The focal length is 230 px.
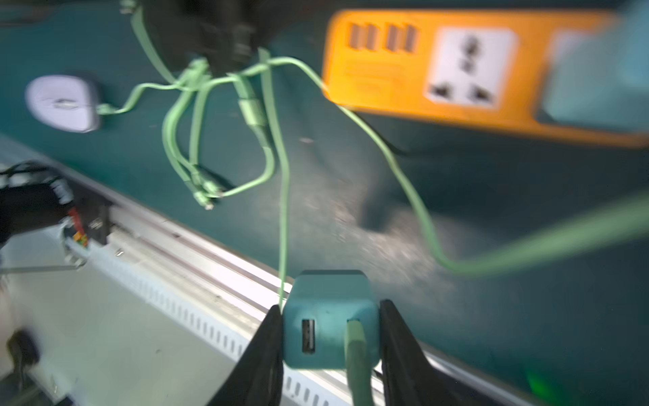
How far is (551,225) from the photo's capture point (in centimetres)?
14.5

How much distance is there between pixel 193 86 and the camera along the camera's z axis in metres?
0.226

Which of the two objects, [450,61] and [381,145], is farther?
[381,145]

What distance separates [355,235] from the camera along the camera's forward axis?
194 mm

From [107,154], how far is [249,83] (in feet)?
0.792

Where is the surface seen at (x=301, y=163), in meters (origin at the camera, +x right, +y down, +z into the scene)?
(-0.021, -0.022, 0.200)

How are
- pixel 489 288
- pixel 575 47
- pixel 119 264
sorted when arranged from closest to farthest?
pixel 575 47 < pixel 489 288 < pixel 119 264

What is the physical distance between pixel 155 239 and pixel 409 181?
0.310m

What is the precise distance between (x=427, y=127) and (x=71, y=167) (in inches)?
18.95

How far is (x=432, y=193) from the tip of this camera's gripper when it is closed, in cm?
11.7

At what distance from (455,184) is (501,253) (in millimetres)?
54

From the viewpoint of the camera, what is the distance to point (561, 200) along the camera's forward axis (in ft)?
0.464

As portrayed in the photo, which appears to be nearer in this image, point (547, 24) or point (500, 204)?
point (547, 24)

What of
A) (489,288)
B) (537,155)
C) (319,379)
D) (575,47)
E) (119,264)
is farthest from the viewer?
(119,264)

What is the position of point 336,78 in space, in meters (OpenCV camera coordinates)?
(0.008, -0.069, 0.150)

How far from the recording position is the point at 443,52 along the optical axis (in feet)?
0.413

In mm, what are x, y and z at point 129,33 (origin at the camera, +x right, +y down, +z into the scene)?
(-215, -160, 248)

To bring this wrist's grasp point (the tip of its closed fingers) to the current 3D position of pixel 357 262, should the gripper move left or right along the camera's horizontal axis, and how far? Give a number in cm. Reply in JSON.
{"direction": "right", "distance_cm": 2.7}

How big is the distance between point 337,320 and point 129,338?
0.446 m

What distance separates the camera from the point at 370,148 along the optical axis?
0.579 feet

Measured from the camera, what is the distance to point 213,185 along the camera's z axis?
23.0 cm

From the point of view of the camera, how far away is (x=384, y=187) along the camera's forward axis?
178mm

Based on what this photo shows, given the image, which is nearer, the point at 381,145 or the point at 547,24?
the point at 547,24

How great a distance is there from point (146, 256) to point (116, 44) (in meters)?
0.240

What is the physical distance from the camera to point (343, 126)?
181 mm

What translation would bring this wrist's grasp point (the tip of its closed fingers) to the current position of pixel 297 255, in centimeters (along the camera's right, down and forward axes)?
(-2.7, 0.7, 12.3)

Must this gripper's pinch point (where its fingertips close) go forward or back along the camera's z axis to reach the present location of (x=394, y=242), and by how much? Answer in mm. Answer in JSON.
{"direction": "forward", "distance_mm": 88}
